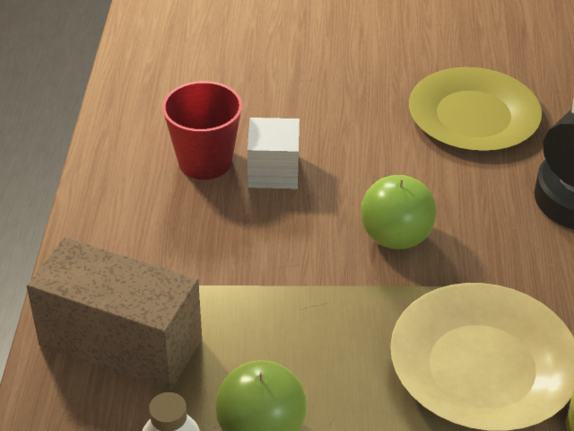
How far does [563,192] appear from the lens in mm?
1283

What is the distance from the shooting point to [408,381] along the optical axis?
111.1cm

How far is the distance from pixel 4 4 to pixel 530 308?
2110mm

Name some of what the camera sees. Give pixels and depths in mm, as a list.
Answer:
- block (273, 153): 1298 mm

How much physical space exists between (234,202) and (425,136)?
254 millimetres

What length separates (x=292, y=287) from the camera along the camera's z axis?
1.224m

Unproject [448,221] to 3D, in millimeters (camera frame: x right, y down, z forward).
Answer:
(180, 6, 1299)

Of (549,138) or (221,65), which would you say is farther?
(221,65)

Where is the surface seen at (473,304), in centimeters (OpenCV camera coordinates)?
(19.0, 9.1, 119.2)

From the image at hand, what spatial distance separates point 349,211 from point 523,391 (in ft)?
0.978

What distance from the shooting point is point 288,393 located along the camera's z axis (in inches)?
40.87

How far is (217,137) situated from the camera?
1.291m

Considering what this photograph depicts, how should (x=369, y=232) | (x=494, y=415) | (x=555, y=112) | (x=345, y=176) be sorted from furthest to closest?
(x=555, y=112), (x=345, y=176), (x=369, y=232), (x=494, y=415)

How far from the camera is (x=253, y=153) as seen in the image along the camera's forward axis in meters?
1.298

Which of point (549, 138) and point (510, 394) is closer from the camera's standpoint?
point (510, 394)

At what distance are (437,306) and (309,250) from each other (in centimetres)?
16.0

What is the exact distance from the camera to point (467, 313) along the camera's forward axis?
1189 millimetres

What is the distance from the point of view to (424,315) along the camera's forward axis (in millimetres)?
1177
